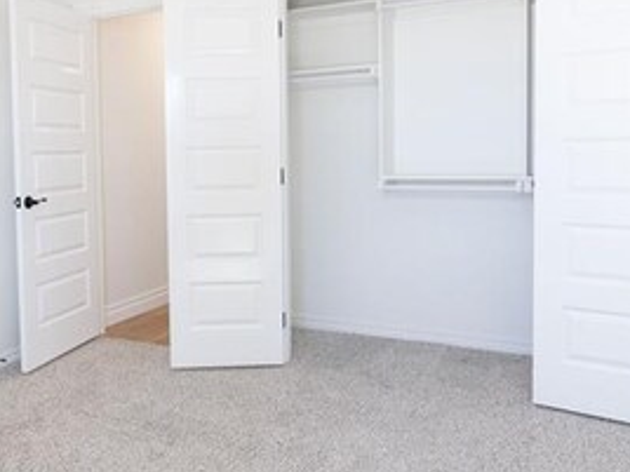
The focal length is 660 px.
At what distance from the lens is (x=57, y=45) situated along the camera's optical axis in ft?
11.8

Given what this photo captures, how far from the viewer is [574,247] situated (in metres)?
3.12

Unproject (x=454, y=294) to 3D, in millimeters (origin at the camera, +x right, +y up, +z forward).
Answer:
(807, -339, 4201)

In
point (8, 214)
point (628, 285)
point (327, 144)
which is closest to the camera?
point (628, 285)

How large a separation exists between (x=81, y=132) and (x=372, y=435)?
2438mm

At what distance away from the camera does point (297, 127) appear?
4.42 m

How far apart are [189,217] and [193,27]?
3.45 ft

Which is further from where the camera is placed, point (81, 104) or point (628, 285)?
point (81, 104)

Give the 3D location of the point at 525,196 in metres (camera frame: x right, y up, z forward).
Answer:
(1.17, 0.25, 4.02)

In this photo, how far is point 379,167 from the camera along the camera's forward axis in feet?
13.8

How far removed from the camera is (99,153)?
13.7 ft

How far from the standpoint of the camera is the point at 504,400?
337 cm

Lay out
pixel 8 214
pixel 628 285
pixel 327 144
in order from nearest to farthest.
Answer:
pixel 628 285 → pixel 8 214 → pixel 327 144

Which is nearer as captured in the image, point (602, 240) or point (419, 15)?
point (602, 240)

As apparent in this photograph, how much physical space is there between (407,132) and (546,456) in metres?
2.00

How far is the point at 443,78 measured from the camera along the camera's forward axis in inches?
158

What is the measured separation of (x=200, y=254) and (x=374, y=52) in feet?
5.50

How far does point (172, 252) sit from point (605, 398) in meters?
2.17

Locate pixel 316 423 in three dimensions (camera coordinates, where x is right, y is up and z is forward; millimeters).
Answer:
(-18, -823, 3018)

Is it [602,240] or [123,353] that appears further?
[123,353]

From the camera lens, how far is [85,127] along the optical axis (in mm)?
3932

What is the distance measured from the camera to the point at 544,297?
10.6 ft

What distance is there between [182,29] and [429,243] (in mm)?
1979
